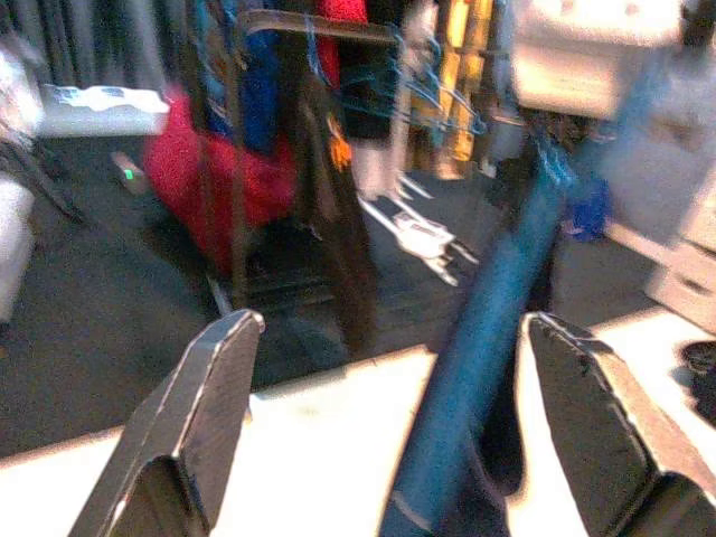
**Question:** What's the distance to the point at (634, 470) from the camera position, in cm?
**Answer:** 7.0

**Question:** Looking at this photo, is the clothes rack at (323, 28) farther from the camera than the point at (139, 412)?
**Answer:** Yes

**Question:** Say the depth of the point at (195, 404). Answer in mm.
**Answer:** 74

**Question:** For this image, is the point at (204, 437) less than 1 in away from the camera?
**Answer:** No

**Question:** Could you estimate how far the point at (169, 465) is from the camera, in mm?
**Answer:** 67

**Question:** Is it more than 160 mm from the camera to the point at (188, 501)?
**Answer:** No

